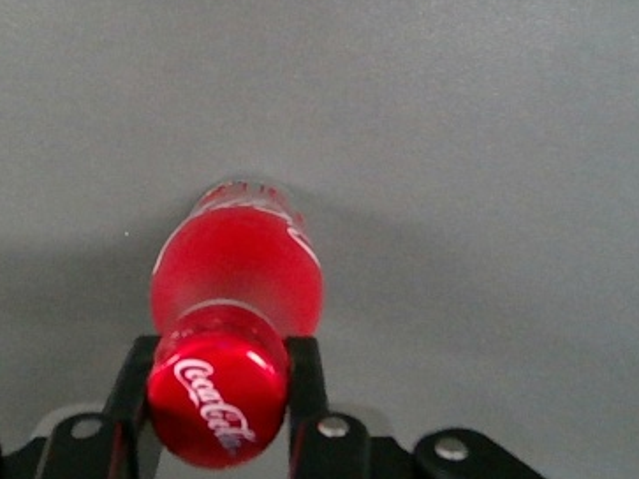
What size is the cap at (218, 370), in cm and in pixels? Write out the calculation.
Physical size ≈ 3.0 cm
Edges: (218, 302), (218, 467)
Size in the image = 467 - 302 = 165 px
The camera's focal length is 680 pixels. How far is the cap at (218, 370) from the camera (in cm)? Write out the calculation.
Depth = focal length × physical size / size in the image = 680 × 3.0 / 165 = 12.4 cm
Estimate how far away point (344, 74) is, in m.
0.31
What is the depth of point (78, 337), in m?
0.32
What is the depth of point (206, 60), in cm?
31.0
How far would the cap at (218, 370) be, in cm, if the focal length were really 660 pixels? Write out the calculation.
Depth = focal length × physical size / size in the image = 660 × 3.0 / 165 = 12.0 cm
